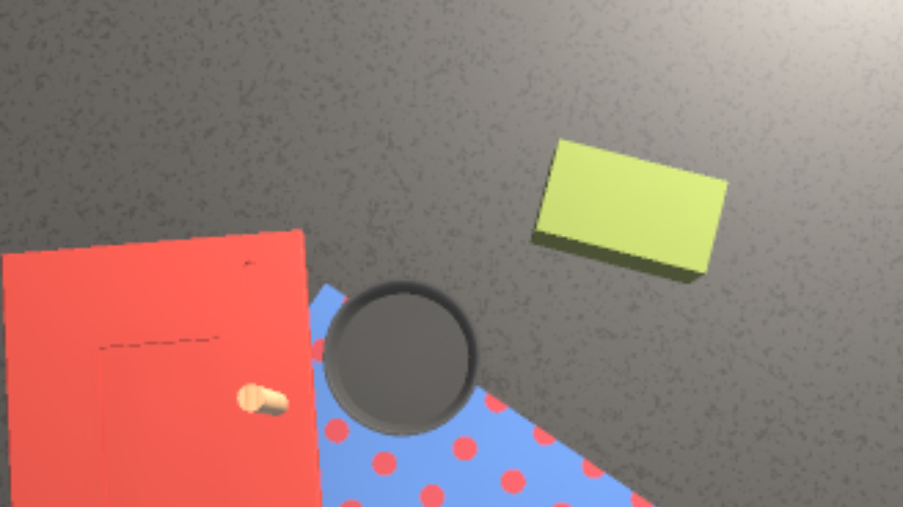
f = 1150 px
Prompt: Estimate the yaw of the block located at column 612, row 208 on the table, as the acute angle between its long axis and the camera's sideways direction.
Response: 15°

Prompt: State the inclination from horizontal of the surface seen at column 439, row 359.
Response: 0°

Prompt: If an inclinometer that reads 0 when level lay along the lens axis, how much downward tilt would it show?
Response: 81°

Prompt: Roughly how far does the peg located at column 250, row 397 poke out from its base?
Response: 2 inches

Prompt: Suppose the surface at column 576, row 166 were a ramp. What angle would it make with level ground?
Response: 0°

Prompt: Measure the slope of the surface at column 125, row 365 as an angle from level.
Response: 0°

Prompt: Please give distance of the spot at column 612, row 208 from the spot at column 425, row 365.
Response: 3 inches

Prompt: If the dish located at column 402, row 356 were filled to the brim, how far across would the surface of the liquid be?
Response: 2 inches

